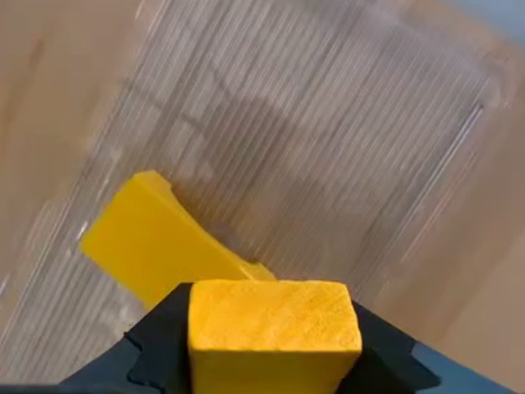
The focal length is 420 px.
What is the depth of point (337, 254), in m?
0.148
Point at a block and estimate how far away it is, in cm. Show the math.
Position in the image: (145, 241)
Endpoints: (140, 298), (201, 228)
Apparent size = √((201 - 140)² + (298 - 228)²) = 93 px
Physical size ≈ 2.8 cm
Depth = focal length · physical size / apparent size = 420 · 2.8 / 93 = 12.6 cm
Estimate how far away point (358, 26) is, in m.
0.135
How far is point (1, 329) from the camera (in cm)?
15.0
